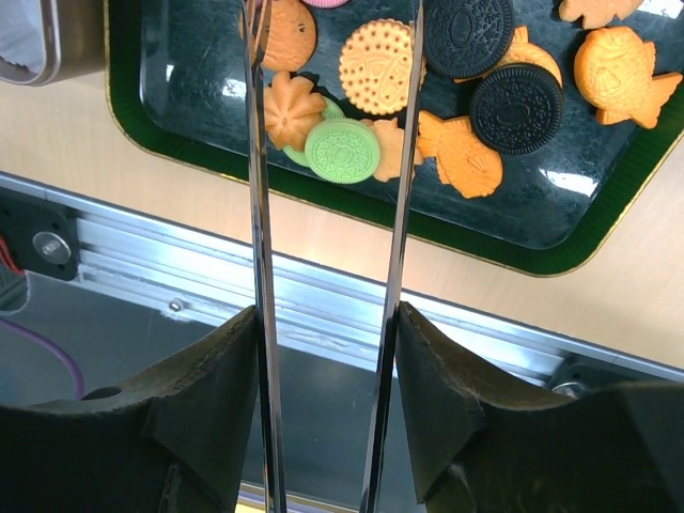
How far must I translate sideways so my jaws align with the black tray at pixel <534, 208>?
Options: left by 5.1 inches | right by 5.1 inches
right by 5.1 inches
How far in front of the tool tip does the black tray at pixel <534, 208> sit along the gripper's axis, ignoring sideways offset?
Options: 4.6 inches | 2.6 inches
4.6 inches
